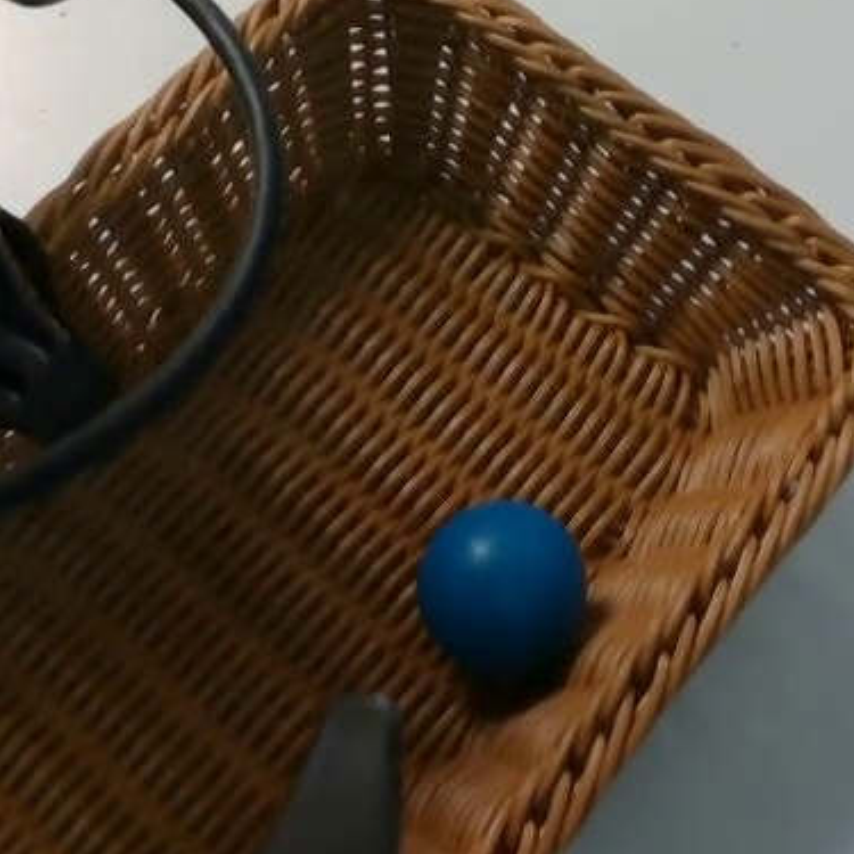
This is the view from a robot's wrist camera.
What gripper opening do I need for the ball?
1.7 inches
Along the viewing direction, how far away is the basket?
14.3 inches
